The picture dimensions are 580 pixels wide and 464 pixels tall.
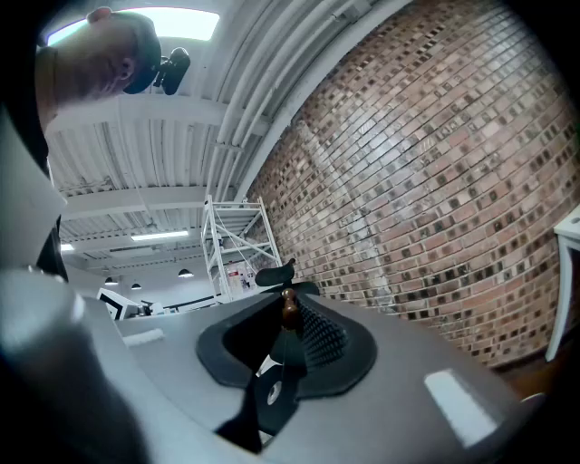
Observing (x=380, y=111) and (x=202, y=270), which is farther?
(x=202, y=270)

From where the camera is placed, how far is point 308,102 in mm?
933

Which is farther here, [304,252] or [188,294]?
[188,294]

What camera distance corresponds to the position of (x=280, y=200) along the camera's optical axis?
1.36 m

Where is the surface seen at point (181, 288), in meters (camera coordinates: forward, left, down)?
(3.603, 3.574, 2.029)

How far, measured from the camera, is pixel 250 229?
6.547 ft

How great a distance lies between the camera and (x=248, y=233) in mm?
2058

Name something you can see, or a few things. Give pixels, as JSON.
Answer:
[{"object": "slim dark spoon", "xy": [289, 310]}]

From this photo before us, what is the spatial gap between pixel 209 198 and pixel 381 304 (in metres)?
1.60

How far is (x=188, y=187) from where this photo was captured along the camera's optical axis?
2167 mm

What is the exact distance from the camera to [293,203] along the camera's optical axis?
3.989ft

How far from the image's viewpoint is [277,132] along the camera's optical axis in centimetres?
128.6

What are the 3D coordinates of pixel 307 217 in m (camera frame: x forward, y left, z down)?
(1.092, -0.139, -0.074)

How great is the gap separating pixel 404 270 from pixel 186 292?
541.8 cm

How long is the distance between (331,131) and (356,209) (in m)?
0.58

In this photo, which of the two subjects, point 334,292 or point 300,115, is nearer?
point 334,292

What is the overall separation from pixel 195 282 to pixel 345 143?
5.34 meters

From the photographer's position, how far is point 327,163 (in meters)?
0.90
